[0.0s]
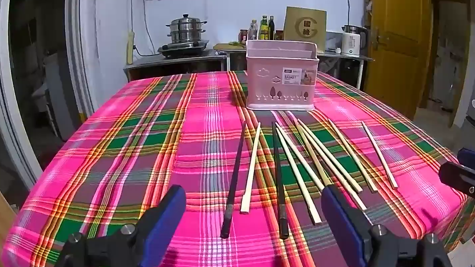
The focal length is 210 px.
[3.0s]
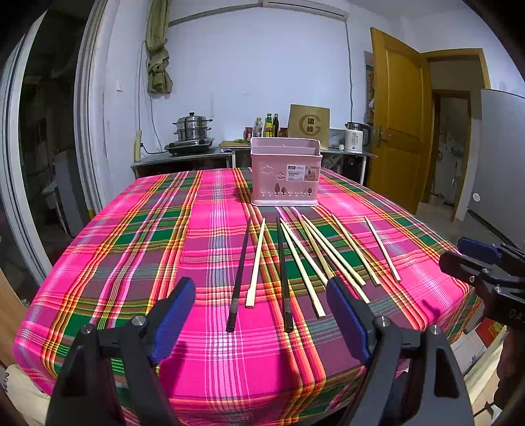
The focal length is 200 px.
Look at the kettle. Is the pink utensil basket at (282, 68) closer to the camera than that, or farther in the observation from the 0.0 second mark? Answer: closer
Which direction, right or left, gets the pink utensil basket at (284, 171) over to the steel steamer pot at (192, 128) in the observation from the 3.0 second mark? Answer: left
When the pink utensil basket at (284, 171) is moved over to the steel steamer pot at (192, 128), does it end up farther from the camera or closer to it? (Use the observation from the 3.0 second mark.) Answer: farther
